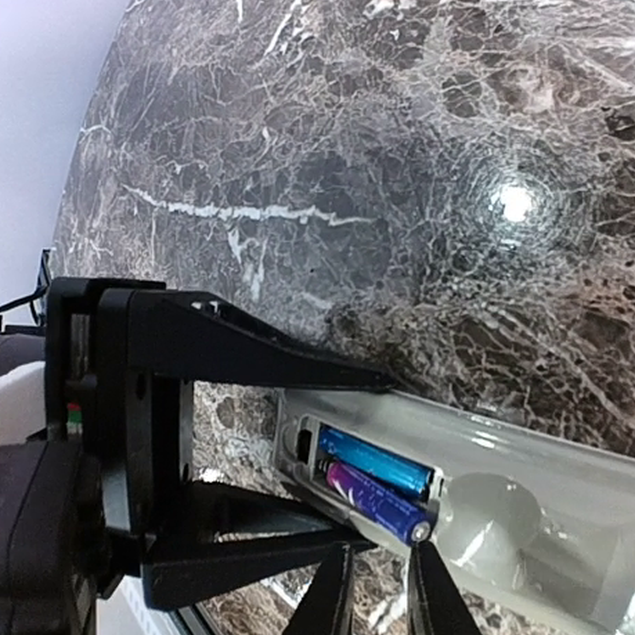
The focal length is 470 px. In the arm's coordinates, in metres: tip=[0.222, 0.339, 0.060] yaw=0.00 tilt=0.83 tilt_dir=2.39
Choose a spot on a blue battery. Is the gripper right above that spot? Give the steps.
Blue battery: pixel (404, 475)
Going straight down, the gripper lands at: (452, 524)
Offset right in the image: about -0.016 m
Offset up in the image: about 0.011 m
Image right, in the arm's axes = (cos(yaw), sin(yaw)) = (cos(0.00), sin(0.00)) = (1.000, 0.000)
Image up, in the arm's axes = (-sin(yaw), cos(yaw)) = (0.000, 1.000)
Move = offset right * image right + offset up * image up = -0.016 * (1.000, 0.000) + 0.011 * (0.000, 1.000) = (-0.016, 0.011) m
Target = tip + move = (0.222, 0.339) + (-0.016, 0.011) = (0.206, 0.350) m
Distance to move = sqrt((-0.016)^2 + 0.011^2) = 0.019 m
Lined up (within 0.02 m)? 0.019 < 0.02, so yes
